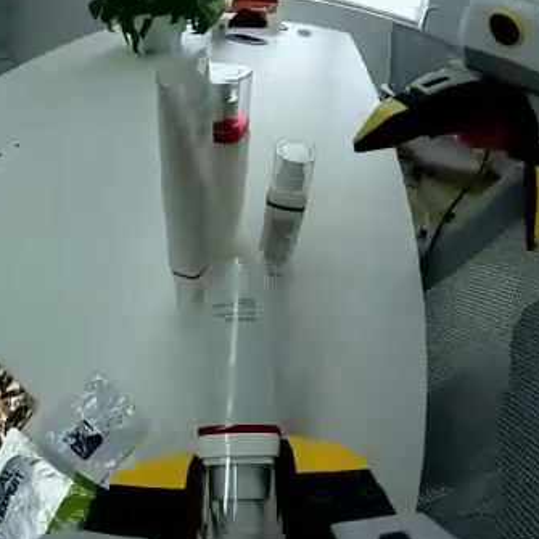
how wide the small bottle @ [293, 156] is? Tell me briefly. Side to side, the width of the small bottle @ [293, 156] is about 1.1in.
